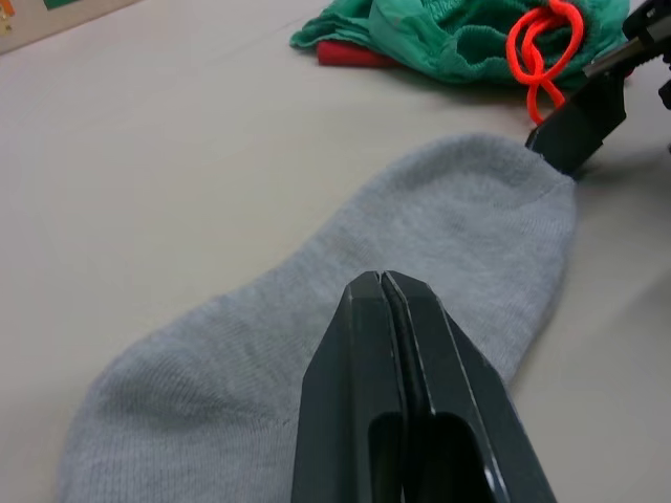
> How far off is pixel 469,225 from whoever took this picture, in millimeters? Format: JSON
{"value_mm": 143}
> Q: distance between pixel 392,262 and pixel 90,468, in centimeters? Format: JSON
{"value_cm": 9.0}
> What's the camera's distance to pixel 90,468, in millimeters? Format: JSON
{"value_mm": 78}
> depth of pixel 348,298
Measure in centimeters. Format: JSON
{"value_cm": 7.5}
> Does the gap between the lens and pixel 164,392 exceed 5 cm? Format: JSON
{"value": true}
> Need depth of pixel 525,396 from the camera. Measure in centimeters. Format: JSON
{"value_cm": 10.7}
